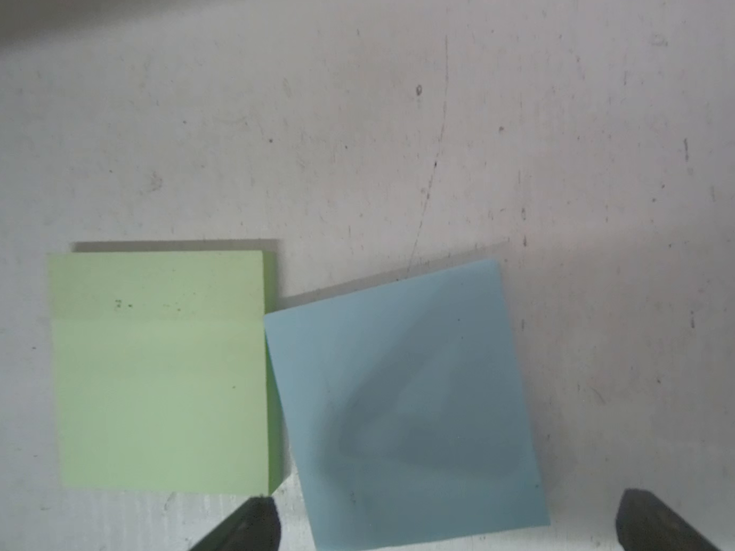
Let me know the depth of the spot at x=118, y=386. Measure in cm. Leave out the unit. 14
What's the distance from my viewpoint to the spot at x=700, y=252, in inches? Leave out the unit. 4
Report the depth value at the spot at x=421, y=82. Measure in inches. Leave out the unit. 5
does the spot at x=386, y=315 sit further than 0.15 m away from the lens Nope
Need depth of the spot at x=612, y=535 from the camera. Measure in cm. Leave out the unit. 10
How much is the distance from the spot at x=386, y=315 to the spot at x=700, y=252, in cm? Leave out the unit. 10
